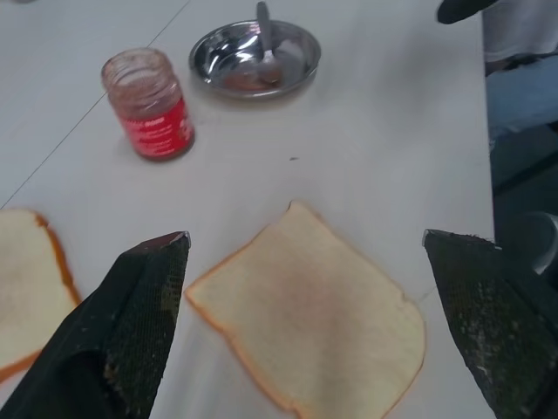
What's the 3D distance the bread located at <326, 333> to the spoon located at <270, 73> (centimetres)? -> 28.3 cm
How much is the width of the jar (centimetres)? -> 5.3 cm
Depth to the bread located at <326, 333>, please. Report lengths in centimetres. -> 21.8 cm
From where this photo was taken, how far away is the jar (centimetres)? -> 25.8 cm
How long do you think the jar is (centimetres)? -> 9.0 cm
